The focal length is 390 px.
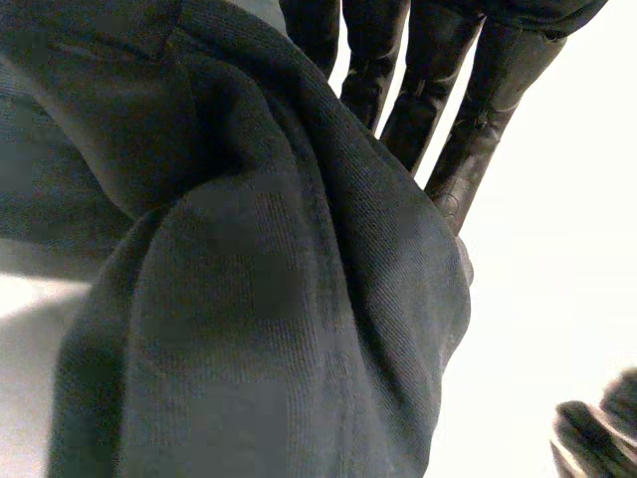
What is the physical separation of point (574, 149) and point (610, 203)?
0.081 metres

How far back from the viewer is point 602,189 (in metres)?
0.496

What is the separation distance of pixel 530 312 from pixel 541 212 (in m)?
0.141

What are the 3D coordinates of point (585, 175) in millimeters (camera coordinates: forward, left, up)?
(503, -350, 78)

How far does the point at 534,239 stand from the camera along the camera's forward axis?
539 mm

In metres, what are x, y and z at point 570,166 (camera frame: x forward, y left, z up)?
(0.509, -0.335, 0.090)

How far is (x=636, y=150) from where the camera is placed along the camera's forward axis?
18.75 inches

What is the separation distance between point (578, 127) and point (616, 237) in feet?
0.486

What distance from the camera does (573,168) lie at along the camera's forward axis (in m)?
0.508

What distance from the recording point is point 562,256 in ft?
1.725

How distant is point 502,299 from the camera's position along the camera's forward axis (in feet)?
1.653

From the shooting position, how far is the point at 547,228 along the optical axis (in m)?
0.530

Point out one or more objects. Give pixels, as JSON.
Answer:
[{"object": "cloth", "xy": [249, 298]}]

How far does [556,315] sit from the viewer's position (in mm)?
537
